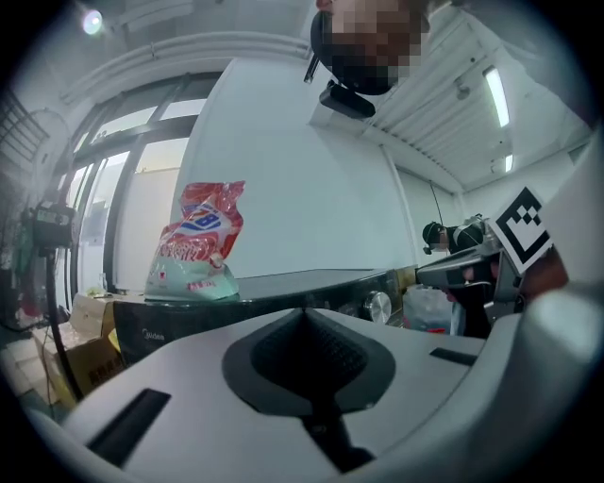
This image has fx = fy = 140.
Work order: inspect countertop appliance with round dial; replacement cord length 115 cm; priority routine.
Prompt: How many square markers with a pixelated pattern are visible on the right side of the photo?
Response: One such marker is visible.

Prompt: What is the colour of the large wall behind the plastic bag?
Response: White.

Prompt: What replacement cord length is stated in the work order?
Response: The stated replacement cord length is 115 cm.

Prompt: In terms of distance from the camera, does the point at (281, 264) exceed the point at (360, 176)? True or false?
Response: false

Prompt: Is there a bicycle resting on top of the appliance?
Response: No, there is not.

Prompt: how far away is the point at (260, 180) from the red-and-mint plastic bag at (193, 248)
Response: The distance is about 105 cm.

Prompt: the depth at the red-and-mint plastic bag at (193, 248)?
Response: It's 21 cm away.

